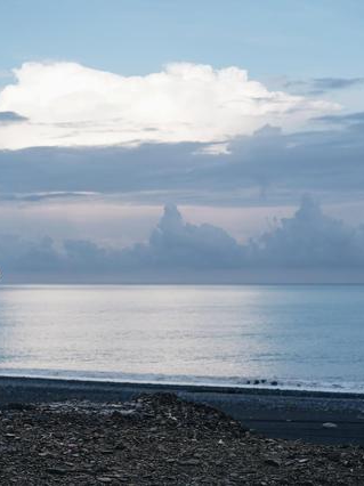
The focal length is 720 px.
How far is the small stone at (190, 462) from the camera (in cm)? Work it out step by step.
Edge pixels: (178, 463), (200, 462)
Physical span ~ 31.9 cm
Apparent span = sqrt((200 - 178)**2 + (463 - 462)**2) = 22 px
Depth = focal length * physical span / apparent span = 720 * 31.9 / 22 = 1044.0 cm
